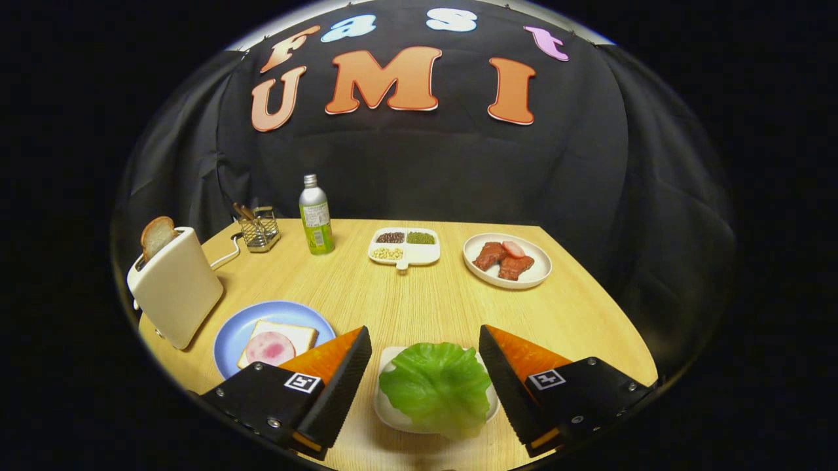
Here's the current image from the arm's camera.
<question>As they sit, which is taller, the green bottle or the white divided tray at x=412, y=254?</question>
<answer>the green bottle</answer>
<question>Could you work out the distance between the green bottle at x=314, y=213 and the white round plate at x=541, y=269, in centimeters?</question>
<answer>50.6 centimeters</answer>
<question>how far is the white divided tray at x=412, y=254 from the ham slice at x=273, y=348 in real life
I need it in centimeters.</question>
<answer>34.3 centimeters</answer>
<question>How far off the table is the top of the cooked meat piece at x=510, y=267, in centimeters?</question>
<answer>2.3 centimeters</answer>
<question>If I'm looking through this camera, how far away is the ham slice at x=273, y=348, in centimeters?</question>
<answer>19.4 centimeters</answer>
